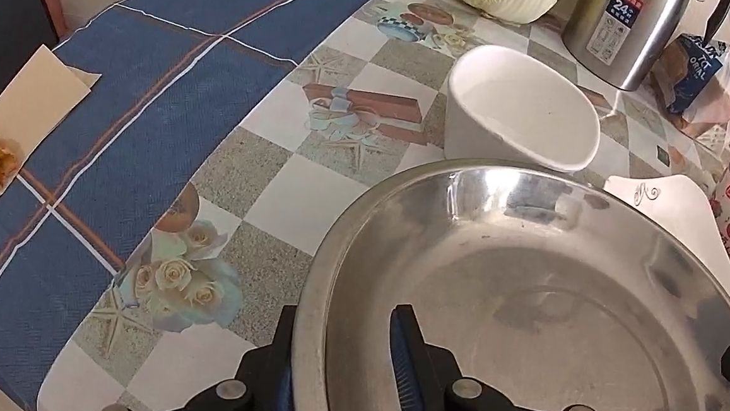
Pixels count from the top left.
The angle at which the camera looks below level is 56 degrees.
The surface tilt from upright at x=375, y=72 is 90 degrees.
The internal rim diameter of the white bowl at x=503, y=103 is 0.107 m.
